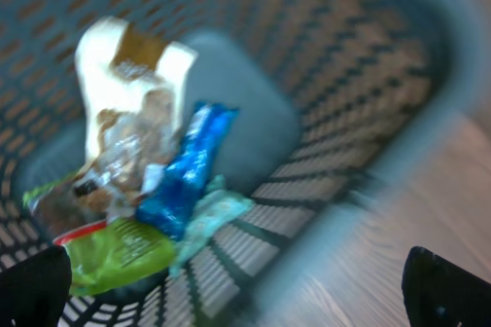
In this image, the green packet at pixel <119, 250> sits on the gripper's left.
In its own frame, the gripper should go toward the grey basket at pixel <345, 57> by 119 mm right and 17 mm up.
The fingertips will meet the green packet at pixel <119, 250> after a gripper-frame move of 119 mm left, 166 mm down and 182 mm forward.
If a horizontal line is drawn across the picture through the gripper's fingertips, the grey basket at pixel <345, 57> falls above it.
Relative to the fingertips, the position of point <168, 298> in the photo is lower.
